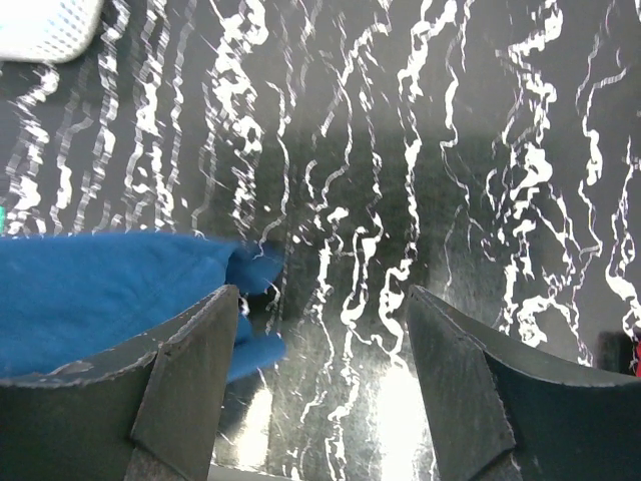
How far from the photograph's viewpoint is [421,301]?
0.130 m

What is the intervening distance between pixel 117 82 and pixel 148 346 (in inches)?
20.05

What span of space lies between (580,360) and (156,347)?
0.413m

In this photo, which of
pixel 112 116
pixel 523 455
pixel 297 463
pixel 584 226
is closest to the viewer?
pixel 523 455

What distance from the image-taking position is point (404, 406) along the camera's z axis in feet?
1.313

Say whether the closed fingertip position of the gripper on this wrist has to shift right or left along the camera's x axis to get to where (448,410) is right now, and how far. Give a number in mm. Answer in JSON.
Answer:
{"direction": "right", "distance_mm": 34}

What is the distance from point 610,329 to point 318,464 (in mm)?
320

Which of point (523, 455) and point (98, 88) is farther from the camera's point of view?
point (98, 88)

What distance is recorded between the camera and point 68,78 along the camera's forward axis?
0.502 meters

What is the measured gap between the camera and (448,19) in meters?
0.421

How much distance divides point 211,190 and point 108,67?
0.220 meters

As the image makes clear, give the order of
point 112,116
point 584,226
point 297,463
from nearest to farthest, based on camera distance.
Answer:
point 584,226 → point 297,463 → point 112,116

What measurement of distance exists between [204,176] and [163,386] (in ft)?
1.330

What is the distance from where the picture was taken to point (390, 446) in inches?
15.74

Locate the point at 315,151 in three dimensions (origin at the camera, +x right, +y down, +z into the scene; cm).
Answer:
(-0.9, -10.3, 43.6)

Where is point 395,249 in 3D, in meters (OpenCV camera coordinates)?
(0.074, 0.004, 0.413)

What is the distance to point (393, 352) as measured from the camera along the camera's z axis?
15.99 inches

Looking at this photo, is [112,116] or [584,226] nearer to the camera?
[584,226]

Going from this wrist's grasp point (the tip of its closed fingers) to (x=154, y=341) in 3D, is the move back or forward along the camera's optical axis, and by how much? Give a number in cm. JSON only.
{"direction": "back", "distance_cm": 5.6}

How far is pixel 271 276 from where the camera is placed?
434 millimetres

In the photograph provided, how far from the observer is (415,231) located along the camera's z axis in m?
0.411

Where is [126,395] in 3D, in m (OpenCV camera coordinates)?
(-0.034, 0.026, 0.067)

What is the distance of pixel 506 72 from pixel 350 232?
0.767ft

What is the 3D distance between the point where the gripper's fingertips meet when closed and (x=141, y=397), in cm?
8.3

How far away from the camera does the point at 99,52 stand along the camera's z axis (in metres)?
0.497

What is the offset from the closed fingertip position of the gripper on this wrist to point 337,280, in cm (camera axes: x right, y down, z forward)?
(1.5, 1.8, 27.3)

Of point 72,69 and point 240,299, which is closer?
point 240,299
